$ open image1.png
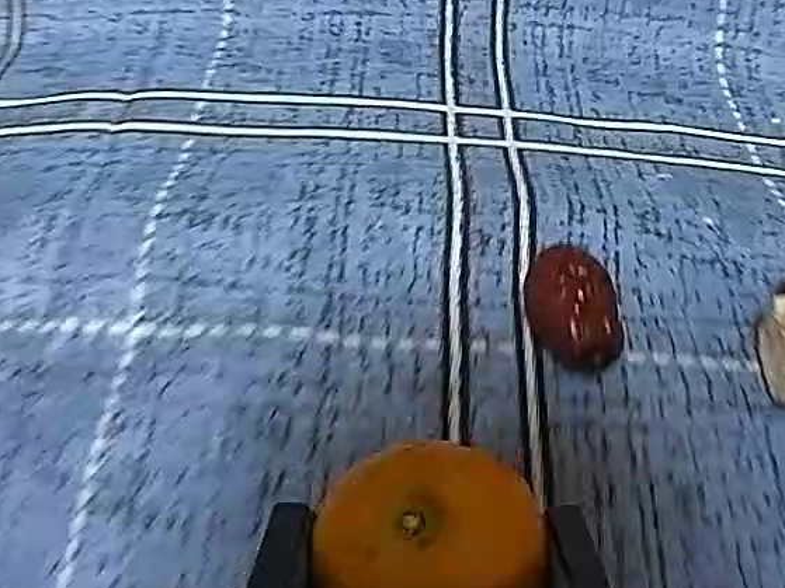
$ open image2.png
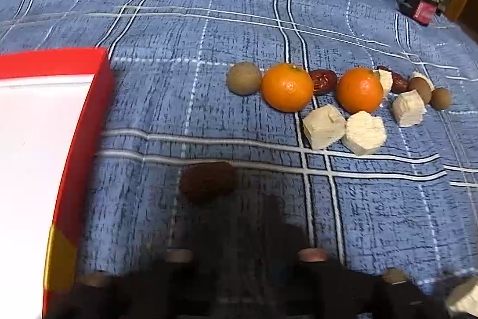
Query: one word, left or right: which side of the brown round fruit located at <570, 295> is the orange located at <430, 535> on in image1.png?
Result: left
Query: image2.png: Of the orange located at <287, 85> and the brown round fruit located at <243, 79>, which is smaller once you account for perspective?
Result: brown round fruit
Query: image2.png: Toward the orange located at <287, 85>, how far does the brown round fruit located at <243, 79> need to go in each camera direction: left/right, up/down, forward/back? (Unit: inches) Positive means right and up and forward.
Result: [+1.0, -0.2, -0.4]
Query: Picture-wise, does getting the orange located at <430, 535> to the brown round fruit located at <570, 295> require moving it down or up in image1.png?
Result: up
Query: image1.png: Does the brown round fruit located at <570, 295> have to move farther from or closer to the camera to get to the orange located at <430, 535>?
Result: closer
